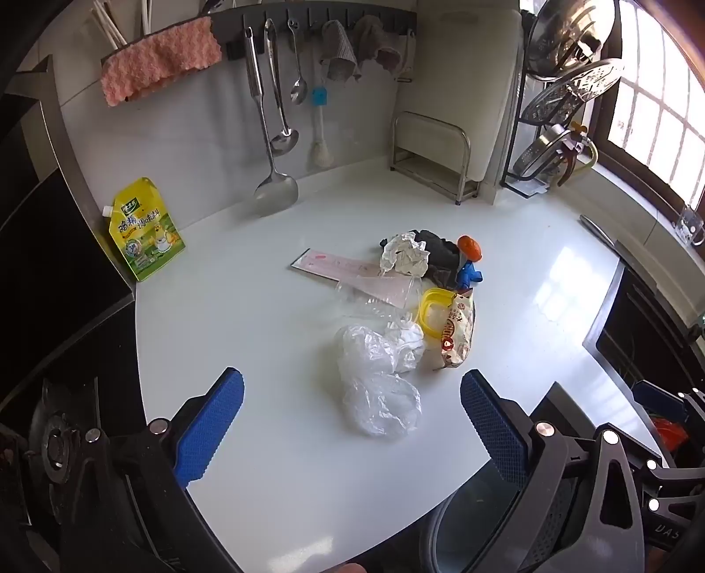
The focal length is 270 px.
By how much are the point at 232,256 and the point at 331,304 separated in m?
0.22

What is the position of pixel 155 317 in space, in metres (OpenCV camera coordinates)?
(-0.333, 0.039, 0.369)

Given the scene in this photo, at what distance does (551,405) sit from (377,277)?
1.073 ft

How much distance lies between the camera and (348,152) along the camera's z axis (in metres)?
0.57

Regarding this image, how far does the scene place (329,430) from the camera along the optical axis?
0.869 ft

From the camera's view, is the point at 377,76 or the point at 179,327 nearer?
the point at 179,327

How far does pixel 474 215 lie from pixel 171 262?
63.3cm

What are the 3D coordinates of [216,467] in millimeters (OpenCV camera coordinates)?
(-152, 194, 230)

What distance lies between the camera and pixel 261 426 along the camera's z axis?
10.46 inches

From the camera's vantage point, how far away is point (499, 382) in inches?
11.28

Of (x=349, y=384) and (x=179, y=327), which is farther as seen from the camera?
(x=179, y=327)

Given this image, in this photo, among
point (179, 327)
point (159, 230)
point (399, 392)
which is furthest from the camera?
point (159, 230)

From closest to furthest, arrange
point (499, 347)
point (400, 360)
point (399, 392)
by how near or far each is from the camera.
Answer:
point (399, 392)
point (400, 360)
point (499, 347)

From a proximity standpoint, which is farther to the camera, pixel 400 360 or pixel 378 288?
pixel 378 288

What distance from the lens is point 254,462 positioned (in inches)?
9.38

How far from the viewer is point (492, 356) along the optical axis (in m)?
0.31

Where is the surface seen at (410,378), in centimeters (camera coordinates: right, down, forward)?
(6.8, 9.8, 30.0)

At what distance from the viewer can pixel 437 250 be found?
0.38 metres

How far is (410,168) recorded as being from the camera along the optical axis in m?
0.61

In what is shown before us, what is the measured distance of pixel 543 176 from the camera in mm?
549

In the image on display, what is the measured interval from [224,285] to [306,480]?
1.040 ft

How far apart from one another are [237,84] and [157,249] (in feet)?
1.14

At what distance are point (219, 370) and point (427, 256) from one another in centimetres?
31.2
